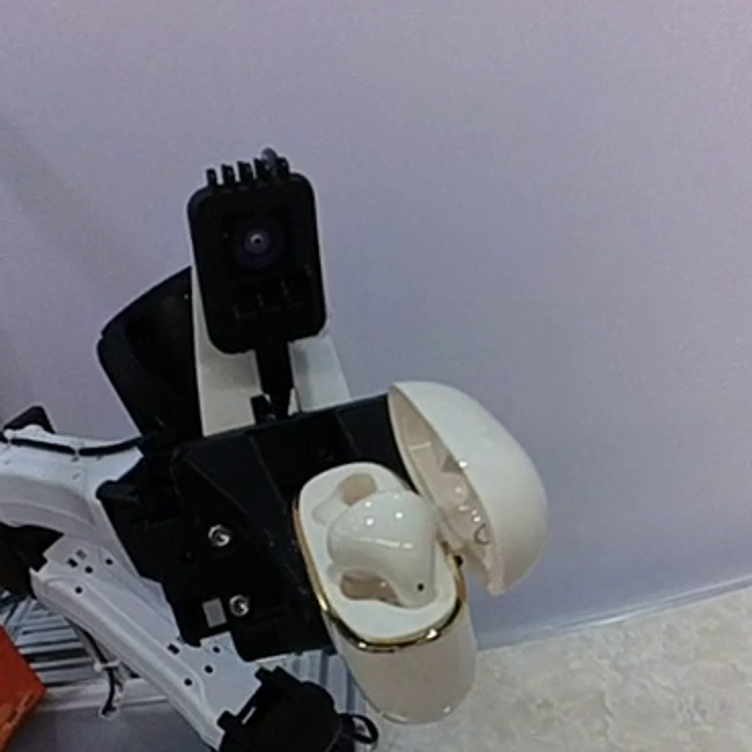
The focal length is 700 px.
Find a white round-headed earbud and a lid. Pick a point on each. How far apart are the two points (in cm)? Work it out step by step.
White round-headed earbud: at (381, 538), depth ≈ 10.4 cm
Lid: at (468, 466), depth ≈ 10.4 cm
Offset in the image plane ≈ 1.7 cm
Depth offset = 10.4 - 10.4 = 0.0 cm
Straight-line distance = √(offset in the image plane² + depth offset²) = √(1.7² + 0.0²) = 1.7 cm
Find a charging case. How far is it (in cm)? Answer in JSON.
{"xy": [409, 656], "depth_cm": 10.0}
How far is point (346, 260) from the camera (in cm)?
53.9
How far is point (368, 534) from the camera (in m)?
0.105
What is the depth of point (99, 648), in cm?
67.5
